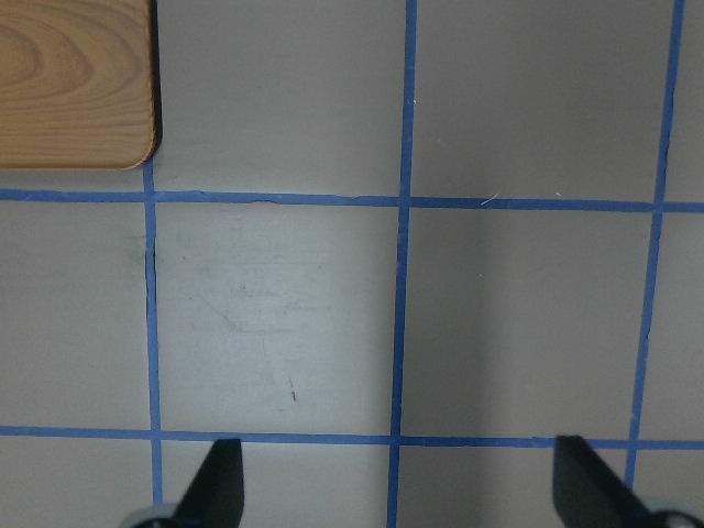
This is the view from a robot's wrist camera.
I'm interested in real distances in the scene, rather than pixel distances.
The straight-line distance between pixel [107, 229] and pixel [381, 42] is 0.309m.
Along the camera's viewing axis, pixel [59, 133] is 0.467m out.
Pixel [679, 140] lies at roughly 0.471m from the camera.
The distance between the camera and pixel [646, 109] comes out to 0.467m.
